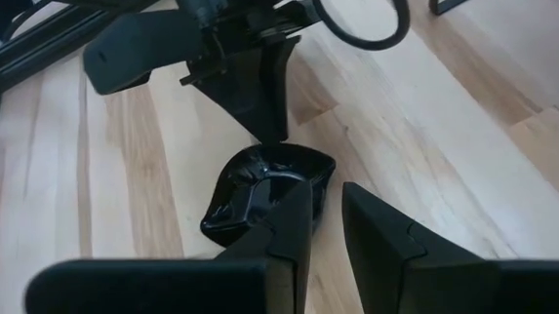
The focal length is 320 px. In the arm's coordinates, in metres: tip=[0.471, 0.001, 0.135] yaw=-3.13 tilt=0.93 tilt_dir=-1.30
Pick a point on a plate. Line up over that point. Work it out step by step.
Plate: pixel (267, 192)
Where the gripper would land: (373, 258)
Gap right in the image ≈ -0.069 m
Gap up in the image ≈ 0.047 m
Image right, in the arm's axes = (cos(yaw), sin(yaw)) = (cos(-3.13), sin(-3.13)) = (-1.000, -0.012)
Image up, in the arm's axes = (-sin(yaw), cos(yaw)) = (0.012, -1.000)
Move = gap right * image right + gap up * image up = -0.069 * (-1.000, -0.012) + 0.047 * (0.012, -1.000) = (0.070, -0.046) m
New position = tip + move = (0.471, 0.001) + (0.070, -0.046) = (0.541, -0.045) m
Length of the move = sqrt(0.070^2 + (-0.046)^2) = 0.084 m
Lined up before the move (within 0.02 m)? 0.084 >= 0.02, so no
